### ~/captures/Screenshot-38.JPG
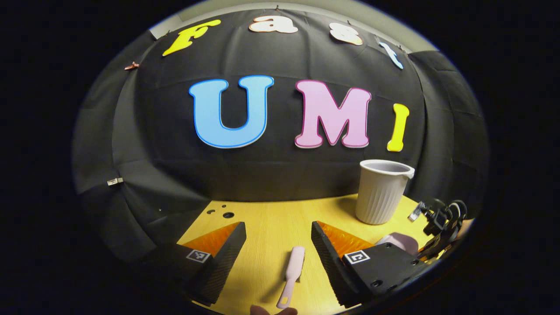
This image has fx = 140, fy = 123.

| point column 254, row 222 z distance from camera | 50.5 centimeters |
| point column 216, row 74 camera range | 39.6 centimeters |
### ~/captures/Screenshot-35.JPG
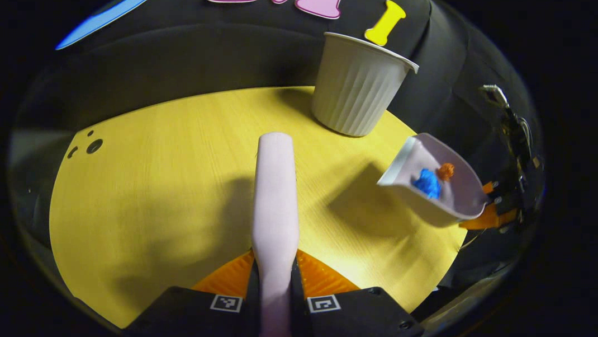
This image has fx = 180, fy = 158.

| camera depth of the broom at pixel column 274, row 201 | 12.6 centimeters |
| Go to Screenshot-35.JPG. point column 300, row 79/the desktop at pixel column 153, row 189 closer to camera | The desktop at pixel column 153, row 189 |
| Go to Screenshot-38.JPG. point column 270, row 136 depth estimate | 52.6 centimeters |
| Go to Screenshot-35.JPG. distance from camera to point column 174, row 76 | 30.4 centimeters |
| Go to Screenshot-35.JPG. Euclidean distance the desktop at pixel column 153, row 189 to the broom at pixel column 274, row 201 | 20.0 centimeters |
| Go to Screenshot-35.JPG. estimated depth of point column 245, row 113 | 36.4 centimeters |
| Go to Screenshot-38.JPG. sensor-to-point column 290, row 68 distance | 42.4 centimeters |
